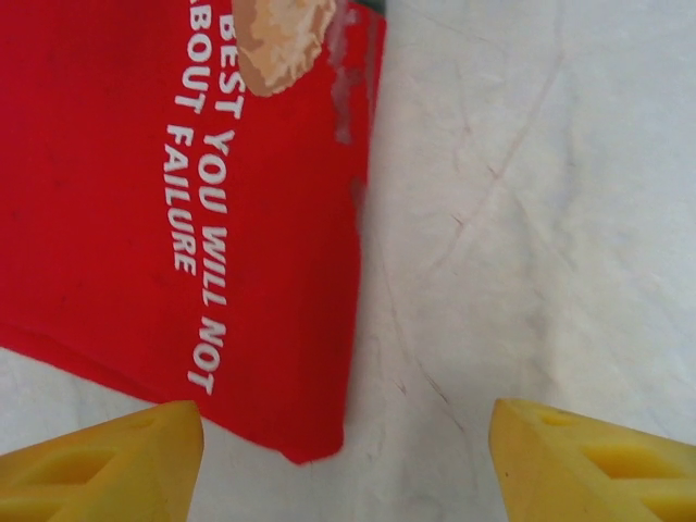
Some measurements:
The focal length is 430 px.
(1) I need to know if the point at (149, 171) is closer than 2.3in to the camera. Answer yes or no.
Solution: no
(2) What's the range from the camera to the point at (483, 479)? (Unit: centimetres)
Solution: I'd say 11.6cm.
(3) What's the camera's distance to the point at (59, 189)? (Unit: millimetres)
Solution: I'd estimate 149mm.
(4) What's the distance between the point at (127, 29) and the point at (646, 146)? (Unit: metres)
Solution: ~0.144m
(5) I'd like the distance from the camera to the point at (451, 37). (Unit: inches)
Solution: 4.1in or so.
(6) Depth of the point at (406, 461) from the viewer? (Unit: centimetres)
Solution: Its depth is about 12.3cm.
